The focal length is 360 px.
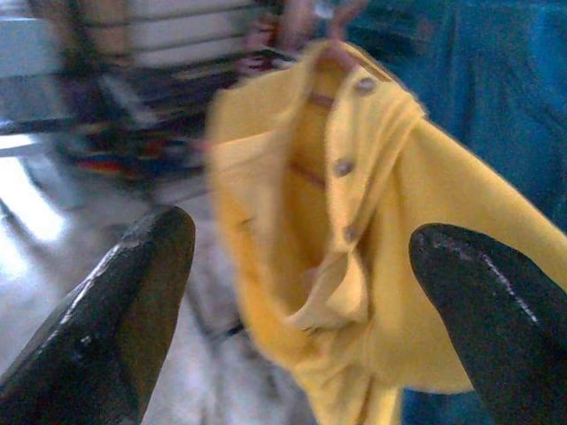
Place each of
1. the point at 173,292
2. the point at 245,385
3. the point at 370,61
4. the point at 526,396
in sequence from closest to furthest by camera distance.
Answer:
the point at 526,396 → the point at 173,292 → the point at 370,61 → the point at 245,385

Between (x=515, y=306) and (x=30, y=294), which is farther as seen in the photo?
(x=30, y=294)

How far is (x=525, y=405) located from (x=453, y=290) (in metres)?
0.026

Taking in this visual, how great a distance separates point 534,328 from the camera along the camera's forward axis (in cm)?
6.0

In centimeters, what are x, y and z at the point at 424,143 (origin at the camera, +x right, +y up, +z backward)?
(5.9, 2.9, -15.3)

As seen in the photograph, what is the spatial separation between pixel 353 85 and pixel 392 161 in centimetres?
4.6

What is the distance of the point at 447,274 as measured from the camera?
0.278 ft

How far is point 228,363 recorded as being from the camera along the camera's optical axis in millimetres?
839

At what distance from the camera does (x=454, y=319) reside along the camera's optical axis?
0.271ft

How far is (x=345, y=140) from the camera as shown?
0.159 m

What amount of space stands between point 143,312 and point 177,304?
0.87 inches

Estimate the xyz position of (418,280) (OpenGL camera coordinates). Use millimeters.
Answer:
(37, -19, -102)

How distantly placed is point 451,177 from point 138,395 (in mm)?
128

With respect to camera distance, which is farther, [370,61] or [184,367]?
[184,367]

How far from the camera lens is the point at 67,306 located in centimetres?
6.1

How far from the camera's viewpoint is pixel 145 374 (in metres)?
0.070

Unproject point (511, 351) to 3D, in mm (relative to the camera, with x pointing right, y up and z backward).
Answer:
(41, -25, -65)

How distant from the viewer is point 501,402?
0.222ft

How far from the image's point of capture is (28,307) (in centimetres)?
89.6

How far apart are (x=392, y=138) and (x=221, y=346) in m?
0.812

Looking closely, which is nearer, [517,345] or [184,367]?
[517,345]

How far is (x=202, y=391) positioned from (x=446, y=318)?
0.845 metres

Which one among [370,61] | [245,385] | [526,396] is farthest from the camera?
[245,385]
